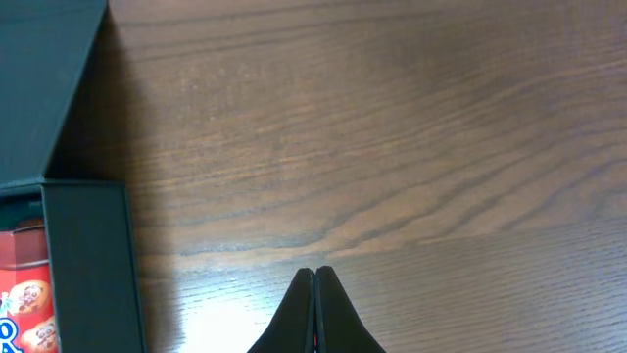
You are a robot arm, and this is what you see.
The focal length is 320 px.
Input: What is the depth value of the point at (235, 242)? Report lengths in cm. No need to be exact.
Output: Roughly 27 cm from the viewpoint.
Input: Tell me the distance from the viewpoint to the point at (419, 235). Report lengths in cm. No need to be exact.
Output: 26 cm or so.
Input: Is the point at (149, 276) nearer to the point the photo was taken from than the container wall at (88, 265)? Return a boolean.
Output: false
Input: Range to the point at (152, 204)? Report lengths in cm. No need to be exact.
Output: 28 cm from the camera.
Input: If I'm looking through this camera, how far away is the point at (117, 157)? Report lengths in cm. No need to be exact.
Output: About 28 cm.
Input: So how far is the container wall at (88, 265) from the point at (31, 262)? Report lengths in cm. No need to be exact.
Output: Estimated: 3 cm.
